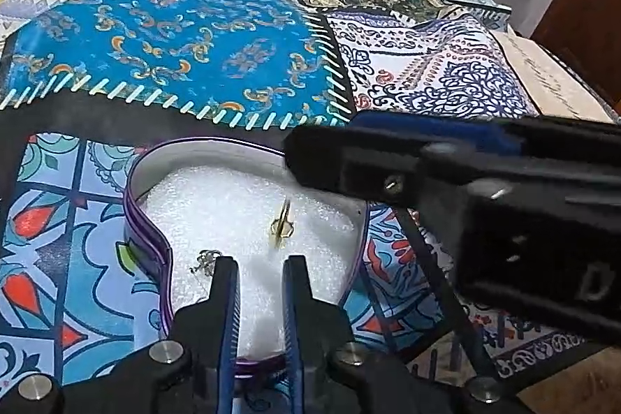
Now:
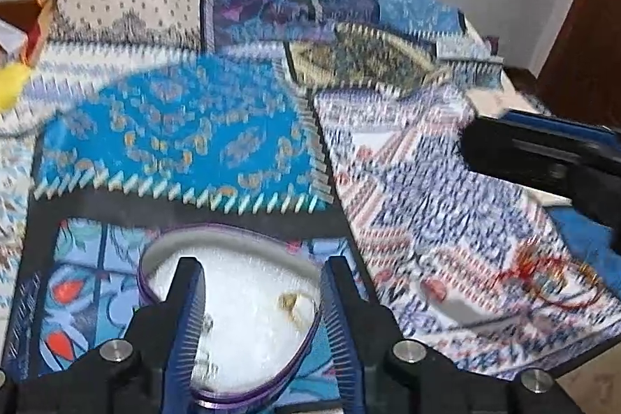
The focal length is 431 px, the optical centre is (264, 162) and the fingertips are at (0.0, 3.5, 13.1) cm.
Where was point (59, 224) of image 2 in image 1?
[26, 139]
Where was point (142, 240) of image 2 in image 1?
[130, 157]
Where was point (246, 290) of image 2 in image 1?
[261, 219]
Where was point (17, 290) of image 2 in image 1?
out of view
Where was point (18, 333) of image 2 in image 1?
out of view
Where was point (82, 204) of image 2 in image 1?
[56, 113]
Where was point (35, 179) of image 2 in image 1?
[1, 88]
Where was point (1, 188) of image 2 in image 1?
out of view
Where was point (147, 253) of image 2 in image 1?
[136, 173]
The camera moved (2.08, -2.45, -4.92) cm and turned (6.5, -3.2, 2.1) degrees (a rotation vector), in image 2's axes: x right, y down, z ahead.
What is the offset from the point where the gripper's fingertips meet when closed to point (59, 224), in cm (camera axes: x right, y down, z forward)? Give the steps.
Same point in image 1: (26, 139)
Lens distortion: too large to triangulate
Estimated depth ≈ 25.0 cm
Right of the camera ≈ -13.1 cm
Down from the camera ≈ 3.9 cm
From the fingertips = (right, down, depth) - fingertips = (-13.1, 3.9, 25.0) - (0.0, 3.5, 13.1) = (-13.1, 0.4, 11.9) cm
Between the fingers? no
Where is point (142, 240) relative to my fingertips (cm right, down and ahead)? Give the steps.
Same point in image 1: (130, 157)
Lens distortion: too large to triangulate
Estimated depth ≈ 25.3 cm
Right of the camera ≈ -7.4 cm
Down from the camera ≈ 4.8 cm
From the fingertips = (right, down, depth) - fingertips = (-7.4, 4.8, 25.3) - (0.0, 3.5, 13.1) = (-7.4, 1.3, 12.2) cm
Between the fingers? no
